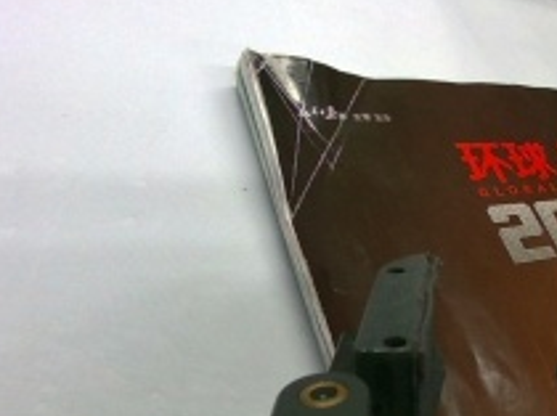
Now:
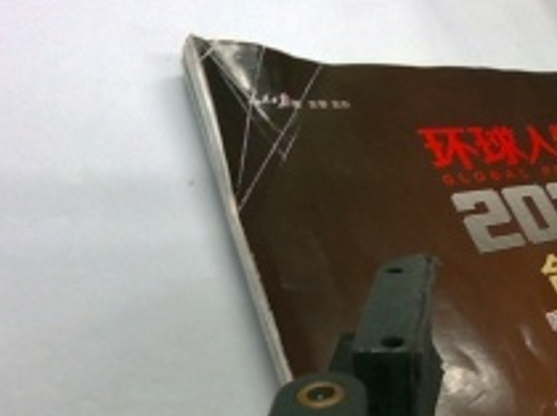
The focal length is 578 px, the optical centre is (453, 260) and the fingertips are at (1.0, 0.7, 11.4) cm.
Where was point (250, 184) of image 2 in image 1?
[302, 192]
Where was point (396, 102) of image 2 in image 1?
[434, 116]
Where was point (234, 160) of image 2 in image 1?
[288, 169]
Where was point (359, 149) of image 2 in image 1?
[401, 161]
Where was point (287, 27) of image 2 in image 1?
[332, 42]
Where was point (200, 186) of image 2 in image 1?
[255, 192]
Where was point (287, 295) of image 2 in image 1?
[338, 299]
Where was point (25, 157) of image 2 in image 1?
[95, 161]
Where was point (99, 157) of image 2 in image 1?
[162, 163]
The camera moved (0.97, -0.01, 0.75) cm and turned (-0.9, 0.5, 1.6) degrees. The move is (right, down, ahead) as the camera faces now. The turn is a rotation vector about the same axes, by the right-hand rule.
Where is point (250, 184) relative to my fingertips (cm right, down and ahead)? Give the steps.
Match in image 1: (302, 192)
Lens distortion: small
Corrected for the turn = (302, 192) rotated by (0.9, -0.5, -1.6) degrees = (294, 187)
Shift in x = 294 - 250 = 44 px
Pixels from centre = 294 - 453 = -159 px
Depth = (focal length · move right - pixels from centre · move ahead) / shift = (578 · 0.97 - (-159) · 0.75) / 44 = (560.66 - (-119.25)) / 44 = 679.91 / 44 = 15.5 cm
Right of the camera = (x - centre x) · depth / focal length = (250 - 453) · 15.5 / 578 = -5.4 cm
Down from the camera = (y - centre y) · depth / focal length = (184 - 260) · 15.5 / 578 = -2.0 cm
Offset = (right, down, depth) - fingertips = (-5.4, -2.0, 15.5) - (1.0, 0.7, 11.4) = (-6.4, -2.7, 4.1) cm
Between the fingers? no
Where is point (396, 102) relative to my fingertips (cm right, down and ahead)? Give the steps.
Match in image 1: (434, 116)
Lens distortion: small
Corrected for the turn = (434, 116) rotated by (0.9, -0.5, -1.6) degrees = (425, 107)
Shift in x = 425 - 396 = 29 px
Pixels from centre = 425 - 453 = -28 px
Depth = (focal length · move right - pixels from centre · move ahead) / shift = (578 · 0.97 - (-28) · 0.75) / 29 = (560.66 - (-21)) / 29 = 581.66 / 29 = 20.1 cm
Right of the camera = (x - centre x) · depth / focal length = (396 - 453) · 20.1 / 578 = -2.0 cm
Down from the camera = (y - centre y) · depth / focal length = (102 - 260) · 20.1 / 578 = -5.5 cm
Offset = (right, down, depth) - fingertips = (-2.0, -5.5, 20.1) - (1.0, 0.7, 11.4) = (-3.0, -6.2, 8.7) cm
Between the fingers? no
